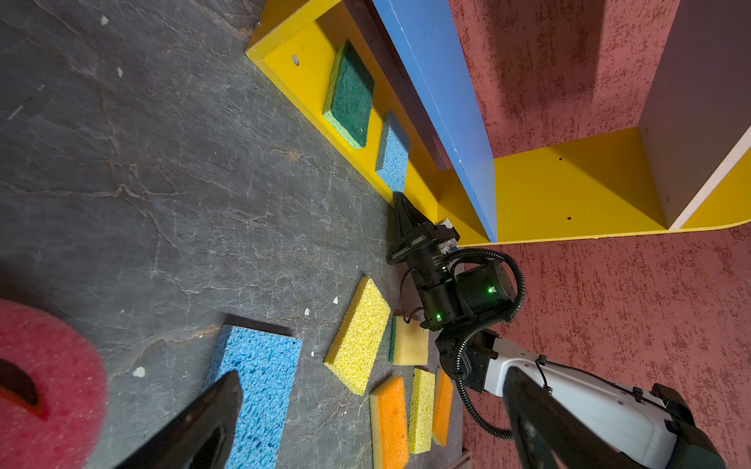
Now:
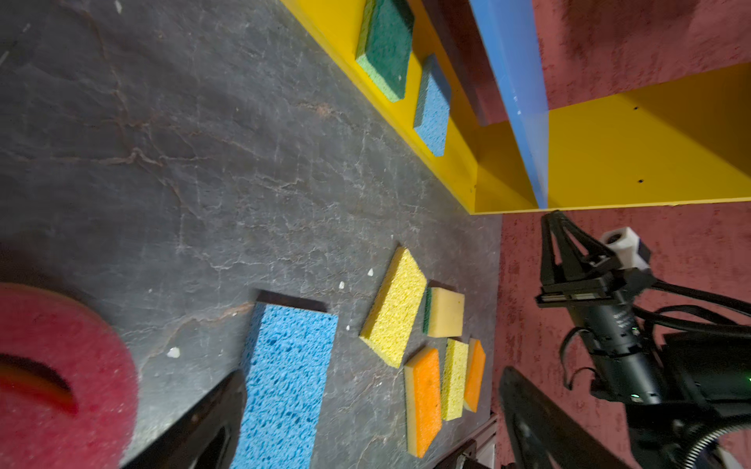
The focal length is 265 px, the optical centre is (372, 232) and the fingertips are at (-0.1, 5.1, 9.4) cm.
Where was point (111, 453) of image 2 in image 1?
[75, 459]
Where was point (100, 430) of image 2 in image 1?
[68, 435]
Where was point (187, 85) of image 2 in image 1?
[173, 133]
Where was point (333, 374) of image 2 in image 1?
[296, 400]
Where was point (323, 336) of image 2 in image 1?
[287, 360]
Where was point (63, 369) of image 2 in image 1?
[41, 373]
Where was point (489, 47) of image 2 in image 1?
[428, 111]
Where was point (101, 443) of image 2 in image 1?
[67, 448]
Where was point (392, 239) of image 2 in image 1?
[357, 269]
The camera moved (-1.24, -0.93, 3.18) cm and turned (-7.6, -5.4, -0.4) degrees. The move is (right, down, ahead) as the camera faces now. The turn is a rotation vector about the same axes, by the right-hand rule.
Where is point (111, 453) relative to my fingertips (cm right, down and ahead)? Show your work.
In image 1: (75, 459)
Lens distortion: small
Corrected for the turn = (75, 459) rotated by (7.6, 5.4, 0.4) degrees = (147, 387)
Parallax in y = 387 - 453 = -66 px
Pixels from centre = 387 - 232 = 155 px
Depth = (focal length · move down - pixels from centre · move ahead) / parallax = (265 · (-0.93) - 155 · 3.18) / (-66) = (-246.45 - 492.9) / (-66) = -739.35 / (-66) = 11.2 cm
Right of the camera ≈ -11.1 cm
Down from the camera ≈ 8.8 cm
From the fingertips = (right, down, depth) - fingertips = (-11.1, 8.8, 11.2) - (-0.1, 5.1, 9.4) = (-11.0, 3.7, 1.8) cm
If I closed now, would that point be between the fingertips? no
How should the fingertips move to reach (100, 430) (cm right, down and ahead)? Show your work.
In image 1: (68, 435)
Lens distortion: small
Corrected for the turn = (68, 435) rotated by (7.6, 5.4, 0.4) degrees = (140, 368)
Parallax in y = 368 - 430 = -62 px
Pixels from centre = 368 - 232 = 136 px
Depth = (focal length · move down - pixels from centre · move ahead) / parallax = (265 · (-0.93) - 136 · 3.18) / (-62) = (-246.45 - 432.48) / (-62) = -678.93 / (-62) = 11.0 cm
Right of the camera ≈ -11.3 cm
Down from the camera ≈ 7.7 cm
From the fingertips = (right, down, depth) - fingertips = (-11.3, 7.7, 11.0) - (-0.1, 5.1, 9.4) = (-11.2, 2.6, 1.6) cm
If I closed now, would that point be between the fingertips? no
